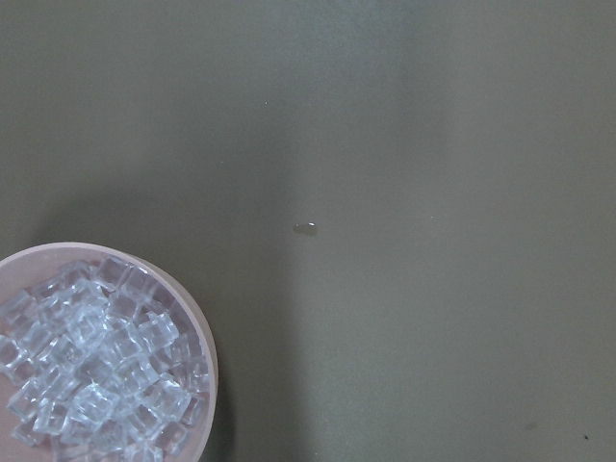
the spot at (264,387) observed depth ... 15.5 in
the spot at (545,171) depth (from camera) ... 14.8 in
the spot at (553,225) depth estimate ... 14.8 in
camera depth of the spot at (355,87) ... 15.2 in
depth reading for the spot at (465,313) ... 15.1 in
camera depth of the spot at (124,385) ... 13.3 in
